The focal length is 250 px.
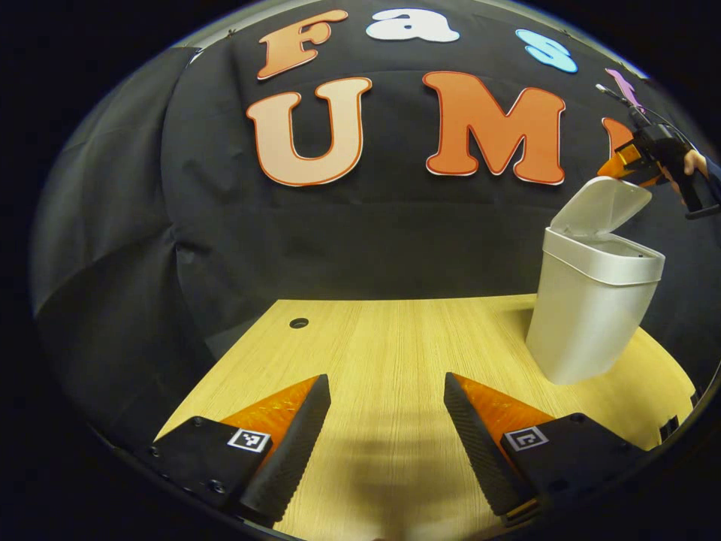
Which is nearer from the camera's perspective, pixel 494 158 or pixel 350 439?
pixel 350 439

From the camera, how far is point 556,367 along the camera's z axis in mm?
281

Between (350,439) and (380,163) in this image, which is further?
(380,163)

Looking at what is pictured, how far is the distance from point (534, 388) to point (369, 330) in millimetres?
390

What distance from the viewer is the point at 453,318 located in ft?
1.811

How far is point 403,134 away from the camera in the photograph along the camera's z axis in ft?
1.373

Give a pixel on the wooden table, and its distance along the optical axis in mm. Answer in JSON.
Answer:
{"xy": [386, 346], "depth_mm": 487}

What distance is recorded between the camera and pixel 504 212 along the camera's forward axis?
464 mm

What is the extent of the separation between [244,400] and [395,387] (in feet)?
0.927

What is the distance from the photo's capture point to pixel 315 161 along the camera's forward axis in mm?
468

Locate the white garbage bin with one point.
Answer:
(593, 307)

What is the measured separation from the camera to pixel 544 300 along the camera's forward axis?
348mm

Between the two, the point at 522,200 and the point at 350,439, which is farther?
the point at 522,200

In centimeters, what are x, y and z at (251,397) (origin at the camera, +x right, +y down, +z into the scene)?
(-21.0, 26.3, 35.4)

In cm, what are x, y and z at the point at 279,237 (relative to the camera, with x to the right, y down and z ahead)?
(-20.7, -9.4, 58.4)

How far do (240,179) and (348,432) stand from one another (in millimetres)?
651

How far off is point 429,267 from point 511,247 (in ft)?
0.720

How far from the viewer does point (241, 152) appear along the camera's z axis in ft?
1.590

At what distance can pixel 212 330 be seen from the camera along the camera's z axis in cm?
63.3
